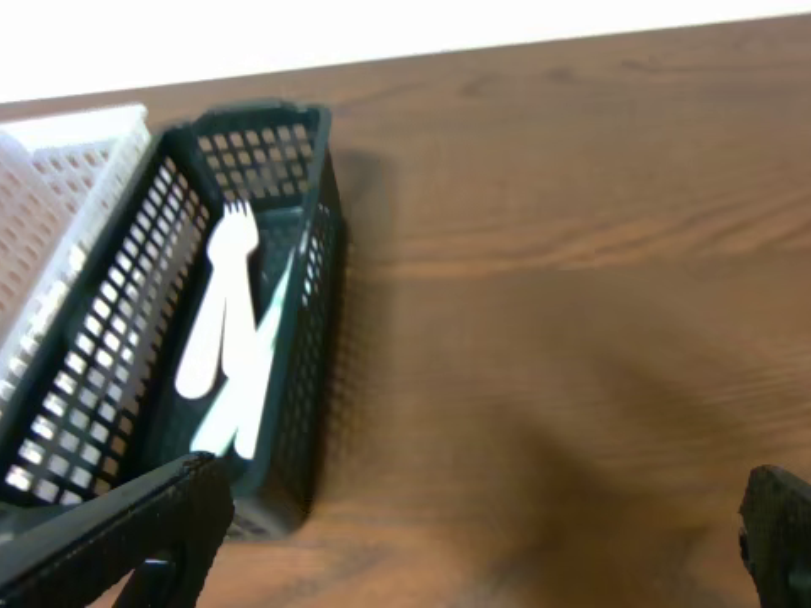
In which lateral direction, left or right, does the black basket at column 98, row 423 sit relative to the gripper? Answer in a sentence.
To center on the black basket, the arm must translate left.
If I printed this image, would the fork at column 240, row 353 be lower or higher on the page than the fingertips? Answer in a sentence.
In the image, the fork at column 240, row 353 appears higher than the fingertips.
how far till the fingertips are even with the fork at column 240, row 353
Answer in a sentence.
Moving straight along its axis, the tool tip reaches the level of the fork at column 240, row 353 after 23.2 centimetres.
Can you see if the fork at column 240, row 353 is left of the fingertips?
Yes.
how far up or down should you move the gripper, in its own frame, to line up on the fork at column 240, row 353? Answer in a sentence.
The up/down move of the end effector in its own frame that lines it up with the fork at column 240, row 353 is 10.5 centimetres down.
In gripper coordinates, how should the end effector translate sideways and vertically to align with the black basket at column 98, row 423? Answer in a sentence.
To center the black basket at column 98, row 423 on the tool axis, the gripper moves 20.9 centimetres left and 11.1 centimetres down.
